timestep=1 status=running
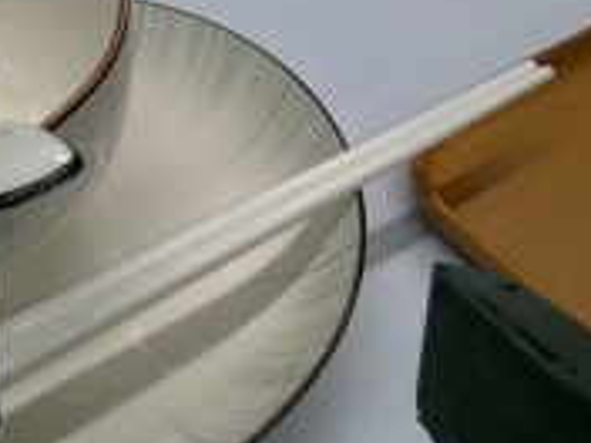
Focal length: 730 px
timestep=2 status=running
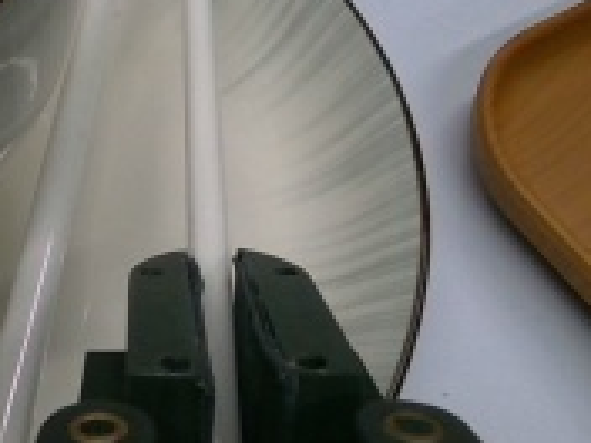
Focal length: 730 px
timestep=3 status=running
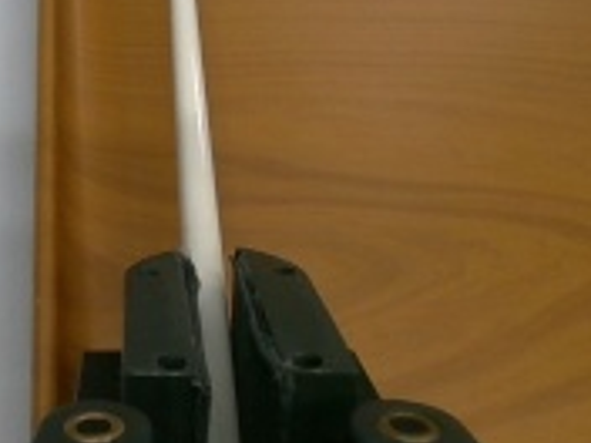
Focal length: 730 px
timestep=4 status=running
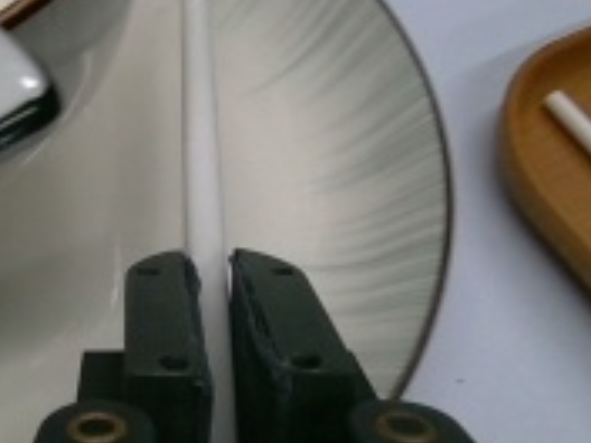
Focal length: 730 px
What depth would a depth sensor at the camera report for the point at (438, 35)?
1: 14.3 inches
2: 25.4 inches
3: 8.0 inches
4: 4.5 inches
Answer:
3
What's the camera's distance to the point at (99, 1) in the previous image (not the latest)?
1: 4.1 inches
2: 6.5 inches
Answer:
2
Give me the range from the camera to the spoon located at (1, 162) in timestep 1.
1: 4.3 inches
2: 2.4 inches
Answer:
1
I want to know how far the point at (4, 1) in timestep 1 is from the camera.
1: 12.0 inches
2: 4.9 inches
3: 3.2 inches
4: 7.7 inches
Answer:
4
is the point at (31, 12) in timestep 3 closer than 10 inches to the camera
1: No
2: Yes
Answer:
2
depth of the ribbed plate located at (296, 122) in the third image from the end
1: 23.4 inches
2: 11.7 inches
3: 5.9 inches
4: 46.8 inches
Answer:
3
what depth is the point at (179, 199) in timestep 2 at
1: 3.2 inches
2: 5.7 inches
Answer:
2
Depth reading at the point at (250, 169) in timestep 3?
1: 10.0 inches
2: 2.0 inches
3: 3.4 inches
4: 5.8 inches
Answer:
4
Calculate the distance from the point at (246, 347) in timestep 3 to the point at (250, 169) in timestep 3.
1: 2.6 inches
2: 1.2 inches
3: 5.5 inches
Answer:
1
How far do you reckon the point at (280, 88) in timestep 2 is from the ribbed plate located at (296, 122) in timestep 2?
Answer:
0.4 inches
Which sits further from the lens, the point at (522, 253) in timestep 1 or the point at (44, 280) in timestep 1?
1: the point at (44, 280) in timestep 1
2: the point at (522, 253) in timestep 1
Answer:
2
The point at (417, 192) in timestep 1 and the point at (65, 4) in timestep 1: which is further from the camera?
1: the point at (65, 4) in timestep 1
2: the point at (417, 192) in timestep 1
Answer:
2
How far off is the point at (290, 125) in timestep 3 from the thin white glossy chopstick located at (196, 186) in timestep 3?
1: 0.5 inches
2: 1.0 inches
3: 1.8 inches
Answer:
3
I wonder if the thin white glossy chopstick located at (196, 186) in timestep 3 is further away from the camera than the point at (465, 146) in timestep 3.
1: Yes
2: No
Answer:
2
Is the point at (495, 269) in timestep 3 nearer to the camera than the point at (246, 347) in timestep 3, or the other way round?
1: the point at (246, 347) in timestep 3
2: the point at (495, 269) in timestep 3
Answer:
1
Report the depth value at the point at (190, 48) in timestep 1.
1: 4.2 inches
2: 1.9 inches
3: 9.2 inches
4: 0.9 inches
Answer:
3
